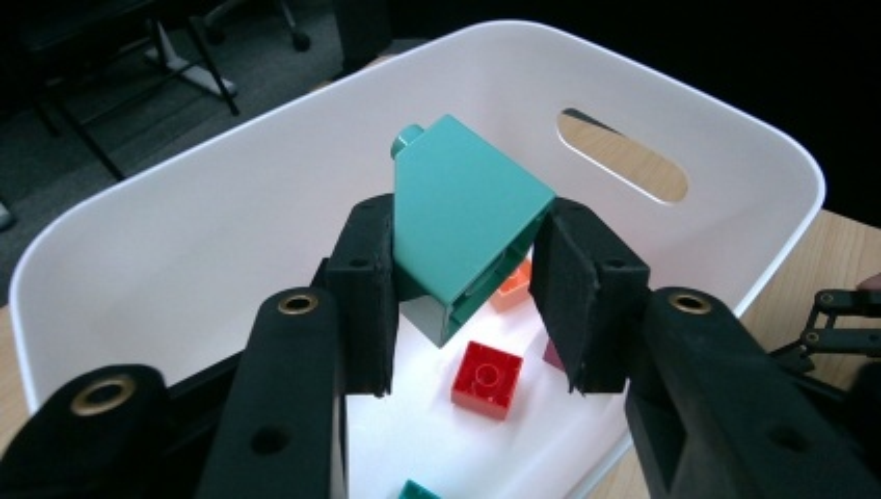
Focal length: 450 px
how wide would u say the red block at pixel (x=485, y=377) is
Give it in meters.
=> 0.031 meters
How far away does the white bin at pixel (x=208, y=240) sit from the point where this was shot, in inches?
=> 8.2 inches
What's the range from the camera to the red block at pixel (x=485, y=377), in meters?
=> 0.247 meters
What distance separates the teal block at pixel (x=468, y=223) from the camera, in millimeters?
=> 100 millimeters
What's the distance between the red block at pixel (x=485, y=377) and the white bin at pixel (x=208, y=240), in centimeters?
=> 15.7 centimeters
